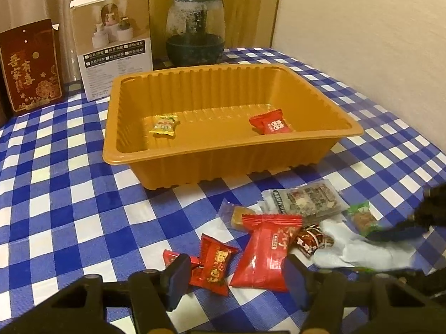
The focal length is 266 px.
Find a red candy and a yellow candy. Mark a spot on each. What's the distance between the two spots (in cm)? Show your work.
Red candy: at (271, 122), depth ≈ 33.4 cm
Yellow candy: at (164, 125), depth ≈ 33.4 cm
Offset across the image ≈ 14.0 cm
Depth offset = 33.4 - 33.4 = 0.0 cm
Distance = √(offset across the image² + depth offset²) = √(14.0² + 0.0²) = 14.0 cm
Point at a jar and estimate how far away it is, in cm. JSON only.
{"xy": [196, 31], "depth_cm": 44.0}
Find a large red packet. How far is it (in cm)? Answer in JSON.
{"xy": [267, 255], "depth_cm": 19.9}
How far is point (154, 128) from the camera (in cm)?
33.2
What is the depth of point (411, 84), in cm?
41.5
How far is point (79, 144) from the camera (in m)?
0.32
